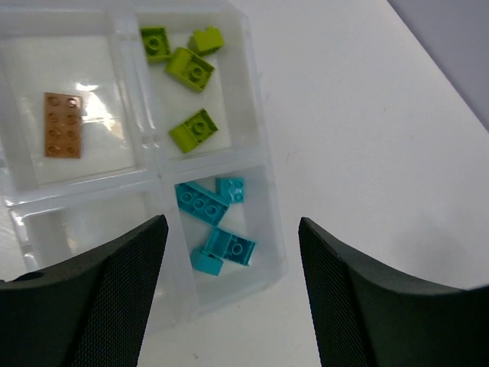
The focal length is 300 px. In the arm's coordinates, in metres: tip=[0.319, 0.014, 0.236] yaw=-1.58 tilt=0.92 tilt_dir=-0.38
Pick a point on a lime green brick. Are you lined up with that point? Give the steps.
Lime green brick: at (199, 128)
Where the gripper would land, going straight down: (169, 196)
Offset right in the image ≈ 0.048 m
Offset up in the image ≈ 0.077 m
Image right, in the arm's axes = (cos(yaw), sin(yaw)) = (cos(-1.58), sin(-1.58)) = (-0.009, -1.000)
Image up, in the arm's axes = (-sin(yaw), cos(yaw)) = (1.000, -0.009)
Move = offset right × image right + offset up × image up = 0.048 × (-0.009, -1.000) + 0.077 × (1.000, -0.009) = (0.077, -0.049) m
Target = tip + move = (0.319, 0.014) + (0.077, -0.049) = (0.396, -0.035) m
Distance to move = √(0.077² + (-0.049)²) = 0.091 m
Lined up (within 0.02 m)? 0.091 ≥ 0.02, so no
